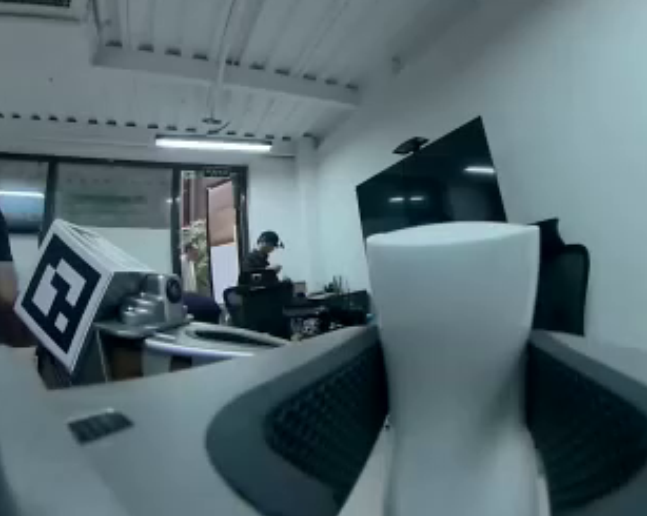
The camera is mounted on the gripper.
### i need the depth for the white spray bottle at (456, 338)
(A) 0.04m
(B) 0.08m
B

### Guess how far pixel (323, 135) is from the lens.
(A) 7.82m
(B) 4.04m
B

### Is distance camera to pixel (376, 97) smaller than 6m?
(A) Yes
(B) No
A

